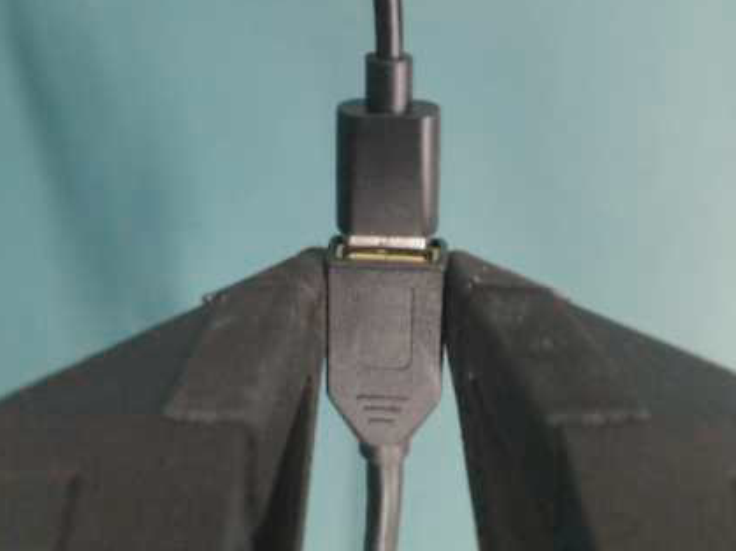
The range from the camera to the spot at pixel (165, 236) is 0.189 m.
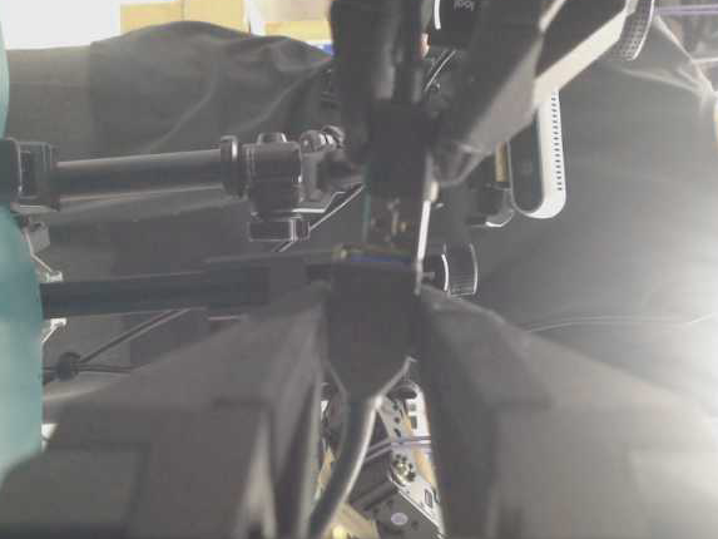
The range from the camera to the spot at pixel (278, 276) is 0.457 m.
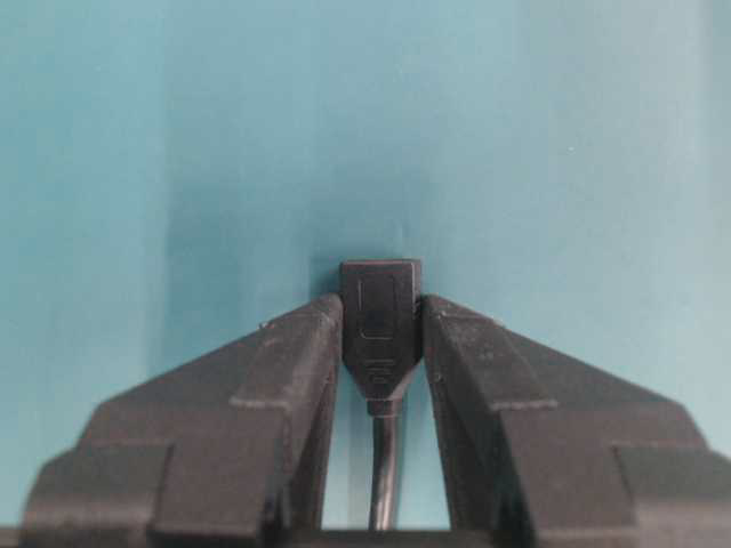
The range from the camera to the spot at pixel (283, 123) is 0.158 m.
